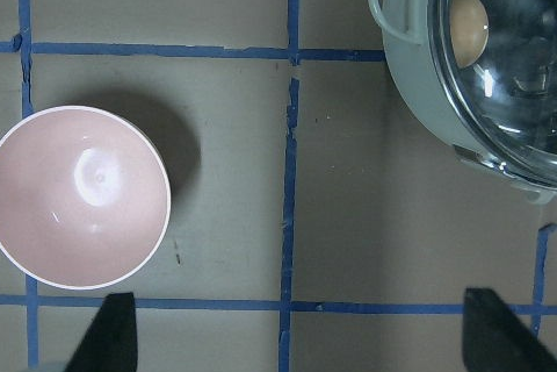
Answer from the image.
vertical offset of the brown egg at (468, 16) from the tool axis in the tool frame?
Up: 10.0 centimeters
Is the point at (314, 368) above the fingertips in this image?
No
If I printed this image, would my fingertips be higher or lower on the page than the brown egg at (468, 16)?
Lower
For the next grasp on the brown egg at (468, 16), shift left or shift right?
Right
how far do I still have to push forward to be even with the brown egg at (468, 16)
25.4 centimeters
